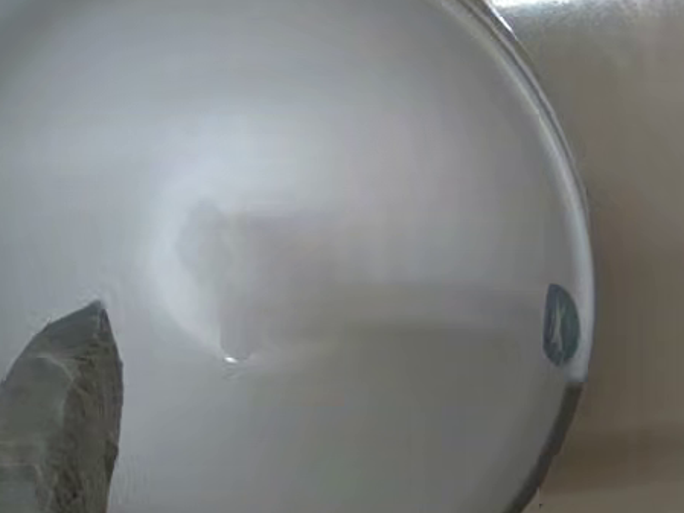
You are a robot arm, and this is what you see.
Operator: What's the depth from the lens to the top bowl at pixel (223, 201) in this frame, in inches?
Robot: It's about 7.4 inches away.
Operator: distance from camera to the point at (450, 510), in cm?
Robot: I'd say 16.8 centimeters.
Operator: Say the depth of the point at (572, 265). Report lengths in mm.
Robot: About 156 millimeters from the camera.
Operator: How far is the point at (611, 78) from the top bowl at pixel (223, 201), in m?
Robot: Roughly 0.115 meters.
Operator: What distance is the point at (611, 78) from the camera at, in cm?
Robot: That's 25.2 centimeters.
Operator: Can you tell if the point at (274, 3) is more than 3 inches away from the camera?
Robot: Yes
